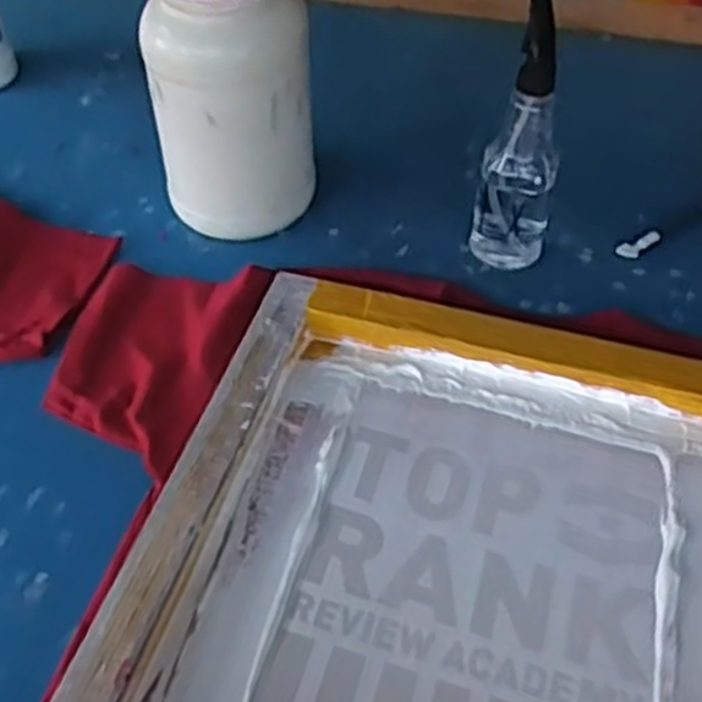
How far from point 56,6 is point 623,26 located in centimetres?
79.7

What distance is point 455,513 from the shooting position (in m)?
0.676

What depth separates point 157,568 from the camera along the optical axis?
23.82 inches

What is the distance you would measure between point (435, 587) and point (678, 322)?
0.357 meters

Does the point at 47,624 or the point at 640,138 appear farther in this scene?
the point at 640,138

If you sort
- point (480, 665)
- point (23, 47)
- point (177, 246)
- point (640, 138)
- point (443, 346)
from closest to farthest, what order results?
point (480, 665) → point (443, 346) → point (177, 246) → point (640, 138) → point (23, 47)

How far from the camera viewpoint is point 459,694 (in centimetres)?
58.4

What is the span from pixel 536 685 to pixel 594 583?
0.090 meters

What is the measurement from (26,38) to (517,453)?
904mm

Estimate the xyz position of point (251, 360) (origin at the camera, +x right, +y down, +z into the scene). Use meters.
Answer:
(-0.085, 0.008, 0.740)

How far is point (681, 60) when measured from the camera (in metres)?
1.114

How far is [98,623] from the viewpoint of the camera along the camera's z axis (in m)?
0.577

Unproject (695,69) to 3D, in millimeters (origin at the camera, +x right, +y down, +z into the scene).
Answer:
(416, -343, 1095)

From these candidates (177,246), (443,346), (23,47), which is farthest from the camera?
(23,47)

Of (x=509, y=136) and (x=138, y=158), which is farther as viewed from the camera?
(x=138, y=158)

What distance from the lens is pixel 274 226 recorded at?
34.27 inches

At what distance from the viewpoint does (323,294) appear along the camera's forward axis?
791mm

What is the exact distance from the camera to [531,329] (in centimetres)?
75.7

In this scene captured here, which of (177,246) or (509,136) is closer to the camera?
(509,136)

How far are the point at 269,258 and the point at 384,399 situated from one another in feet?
0.705

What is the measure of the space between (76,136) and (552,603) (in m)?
0.741

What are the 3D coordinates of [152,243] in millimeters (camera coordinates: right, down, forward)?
(-201, -108, 872)

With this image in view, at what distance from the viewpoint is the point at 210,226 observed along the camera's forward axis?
878mm
